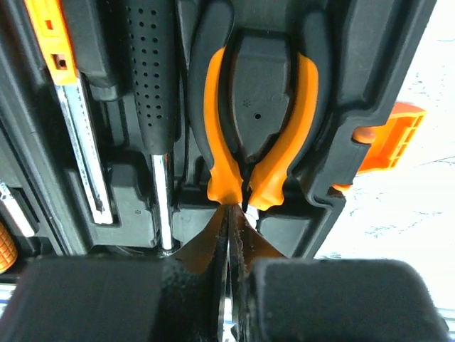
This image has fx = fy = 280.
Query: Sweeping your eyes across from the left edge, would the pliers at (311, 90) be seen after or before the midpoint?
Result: After
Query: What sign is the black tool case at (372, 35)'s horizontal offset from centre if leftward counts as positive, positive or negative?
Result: Negative
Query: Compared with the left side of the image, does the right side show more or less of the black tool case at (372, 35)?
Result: More
